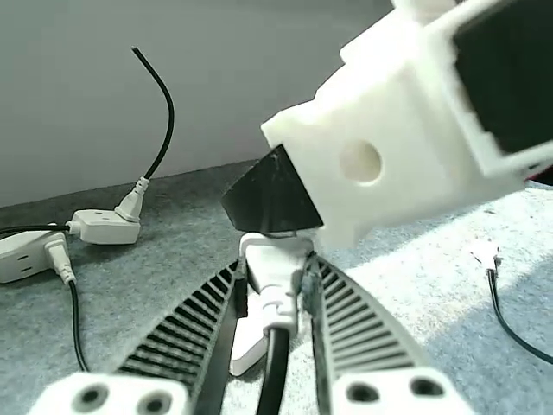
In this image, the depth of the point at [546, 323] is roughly 28.9 cm.
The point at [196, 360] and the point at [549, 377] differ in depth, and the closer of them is the point at [196, 360].
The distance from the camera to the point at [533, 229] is 42.5 cm.
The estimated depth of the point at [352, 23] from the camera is 57.9 cm.
